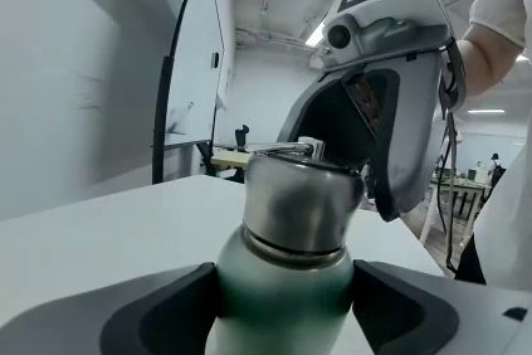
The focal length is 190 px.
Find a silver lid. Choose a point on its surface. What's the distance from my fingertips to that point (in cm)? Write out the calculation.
Where the fingertips would meet: pixel (295, 257), depth ≈ 11.0 cm
Silver lid: pixel (301, 204), depth ≈ 7.3 cm
Ahead = object depth - fingertip depth = 7.3 - 11.0 = -3.7 cm
Right of the fingertips ≈ -0.1 cm
Down from the fingertips ≈ -4.0 cm
Distance = √(ahead² + right² + down²) = √((-3.7)² + (-0.1)² + (-4.0)²) = 5.4 cm
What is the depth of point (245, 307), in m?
0.08
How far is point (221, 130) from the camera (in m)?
4.44
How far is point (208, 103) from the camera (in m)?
1.34
